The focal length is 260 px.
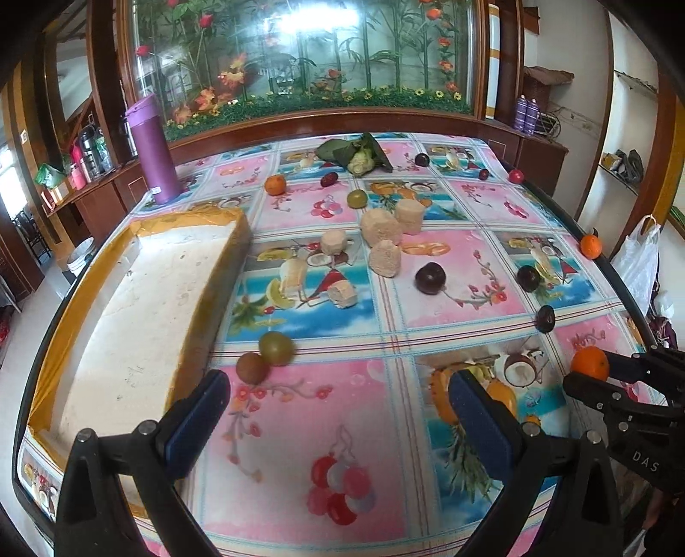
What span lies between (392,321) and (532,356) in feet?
0.407

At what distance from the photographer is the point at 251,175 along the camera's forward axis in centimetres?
43.2

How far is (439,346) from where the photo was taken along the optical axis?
0.604 feet

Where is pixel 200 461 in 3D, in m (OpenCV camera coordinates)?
(-0.091, 0.109, 0.131)

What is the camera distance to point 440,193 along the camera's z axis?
1.138 ft

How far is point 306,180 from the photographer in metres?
0.389

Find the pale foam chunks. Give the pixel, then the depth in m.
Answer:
[381, 227], 0.242 m

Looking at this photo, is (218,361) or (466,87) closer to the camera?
(218,361)

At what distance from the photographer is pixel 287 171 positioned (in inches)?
16.79

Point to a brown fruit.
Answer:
(253,367)

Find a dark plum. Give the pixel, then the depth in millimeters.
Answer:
(430,279), 207 millimeters

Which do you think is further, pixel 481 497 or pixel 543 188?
pixel 543 188

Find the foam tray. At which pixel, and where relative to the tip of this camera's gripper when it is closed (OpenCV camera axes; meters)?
(141,309), offset (-0.208, -0.020, 0.091)

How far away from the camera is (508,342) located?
0.588 ft

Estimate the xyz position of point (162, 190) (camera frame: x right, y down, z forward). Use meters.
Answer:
(-0.334, -0.199, 0.387)

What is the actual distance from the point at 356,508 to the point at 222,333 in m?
0.165

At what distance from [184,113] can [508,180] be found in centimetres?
141.5

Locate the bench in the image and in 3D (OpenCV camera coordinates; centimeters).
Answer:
(300, 429), at (-2.4, 8.4, 14.9)

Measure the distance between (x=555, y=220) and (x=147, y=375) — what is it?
1.843 ft

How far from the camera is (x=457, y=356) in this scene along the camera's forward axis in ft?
0.581

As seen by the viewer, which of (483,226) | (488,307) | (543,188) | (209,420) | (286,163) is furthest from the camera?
(543,188)

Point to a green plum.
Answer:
[277, 347]

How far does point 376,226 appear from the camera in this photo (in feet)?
0.792
